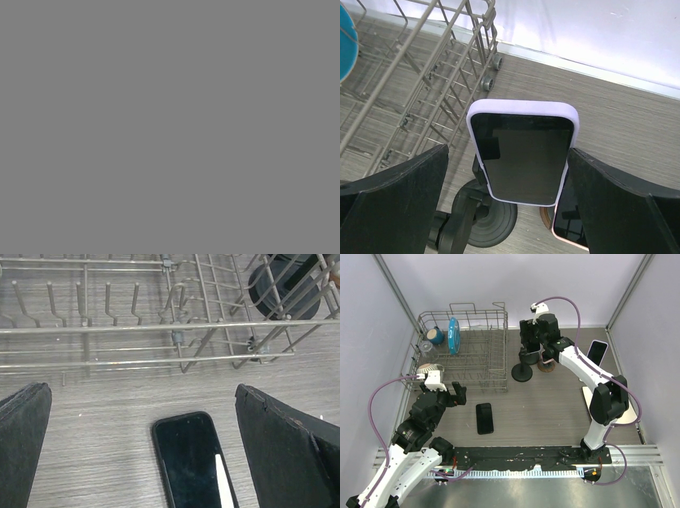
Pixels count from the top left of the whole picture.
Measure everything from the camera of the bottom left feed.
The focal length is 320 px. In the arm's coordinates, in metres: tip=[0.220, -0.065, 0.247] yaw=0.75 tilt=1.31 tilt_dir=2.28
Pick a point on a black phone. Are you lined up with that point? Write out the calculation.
Black phone: pixel (198, 480)
Spot straight below the gripper: (113, 453)
Offset right in the image ≈ 0.094 m
Offset up in the image ≈ -0.029 m
Image right, in the arm's axes = (cos(yaw), sin(yaw)) = (cos(0.75), sin(0.75)) = (0.732, 0.682)
Image up, in the arm's axes = (-sin(yaw), cos(yaw)) = (-0.682, 0.732)
Move = offset right × image right + offset up × image up = 0.094 × (0.732, 0.682) + (-0.029) × (-0.682, 0.732) = (0.089, 0.043) m
Target = tip + move = (0.220, -0.065) + (0.089, 0.043) = (0.309, -0.022) m
Distance to move = √(0.089² + 0.043²) = 0.099 m
Lined up (within 0.02 m)? 0.099 ≥ 0.02, so no
